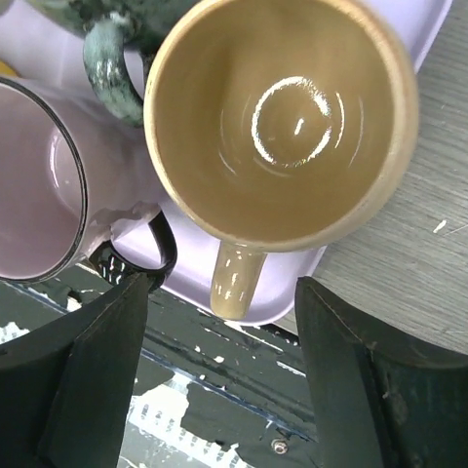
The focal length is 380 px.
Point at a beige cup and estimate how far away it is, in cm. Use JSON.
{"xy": [282, 112], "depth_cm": 18.9}
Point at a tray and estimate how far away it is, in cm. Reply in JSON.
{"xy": [41, 51], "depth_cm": 23.4}
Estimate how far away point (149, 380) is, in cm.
28.2
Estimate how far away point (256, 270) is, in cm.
15.6
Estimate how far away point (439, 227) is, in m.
0.201
